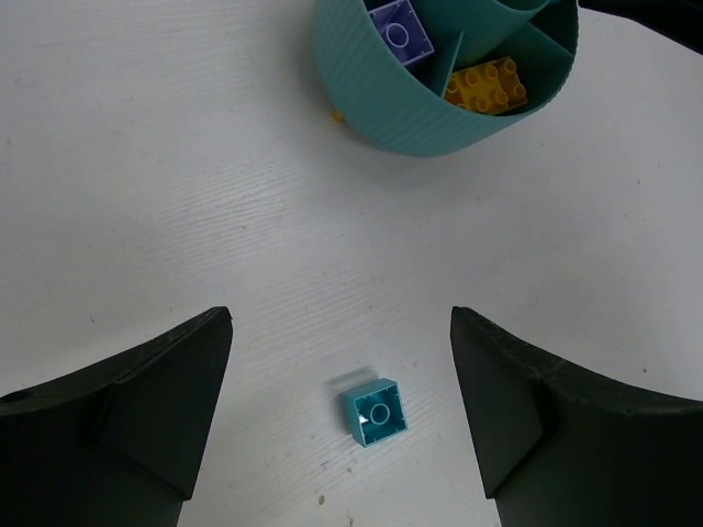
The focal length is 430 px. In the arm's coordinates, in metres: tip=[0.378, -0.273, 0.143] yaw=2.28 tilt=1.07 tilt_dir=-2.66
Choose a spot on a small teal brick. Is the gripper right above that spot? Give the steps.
Small teal brick: at (375, 412)
Going straight down, the gripper lands at: (268, 321)
Gap right in the image ≈ 0.068 m
Gap up in the image ≈ -0.058 m
Image right, in the arm's axes = (cos(yaw), sin(yaw)) = (cos(2.28), sin(2.28)) = (-0.651, 0.759)
Image up, in the arm's axes = (-sin(yaw), cos(yaw)) = (-0.759, -0.651)
Move = gap right * image right + gap up * image up = 0.068 * (-0.651, 0.759) + (-0.058) * (-0.759, -0.651) = (0.000, 0.089) m
Goal = tip + move = (0.378, -0.273) + (0.000, 0.089) = (0.378, -0.184) m
Length of the move = sqrt(0.000^2 + 0.089^2) = 0.089 m
Lined up (within 0.02 m)? 0.089 >= 0.02, so no
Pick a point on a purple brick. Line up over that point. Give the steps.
Purple brick: at (397, 21)
Going straight down, the gripper lands at: (268, 321)
Gap right in the image ≈ 0.049 m
Gap up in the image ≈ 0.158 m
Image right, in the arm's axes = (cos(yaw), sin(yaw)) = (cos(2.28), sin(2.28)) = (-0.651, 0.759)
Image up, in the arm's axes = (-sin(yaw), cos(yaw)) = (-0.759, -0.651)
Move = gap right * image right + gap up * image up = 0.049 * (-0.651, 0.759) + 0.158 * (-0.759, -0.651) = (-0.152, -0.066) m
Goal = tip + move = (0.378, -0.273) + (-0.152, -0.066) = (0.226, -0.339) m
Length of the move = sqrt((-0.152)^2 + (-0.066)^2) = 0.166 m
Lined up before the move (within 0.02 m)? 0.166 >= 0.02, so no
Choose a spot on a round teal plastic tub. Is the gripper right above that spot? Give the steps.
Round teal plastic tub: at (385, 101)
Going straight down, the gripper lands at: (268, 321)
Gap right in the image ≈ 0.047 m
Gap up in the image ≈ 0.118 m
Image right, in the arm's axes = (cos(yaw), sin(yaw)) = (cos(2.28), sin(2.28)) = (-0.651, 0.759)
Image up, in the arm's axes = (-sin(yaw), cos(yaw)) = (-0.759, -0.651)
Move = gap right * image right + gap up * image up = 0.047 * (-0.651, 0.759) + 0.118 * (-0.759, -0.651) = (-0.120, -0.041) m
Goal = tip + move = (0.378, -0.273) + (-0.120, -0.041) = (0.258, -0.314) m
Length of the move = sqrt((-0.120)^2 + (-0.041)^2) = 0.127 m
Lined up (within 0.02 m)? 0.127 >= 0.02, so no
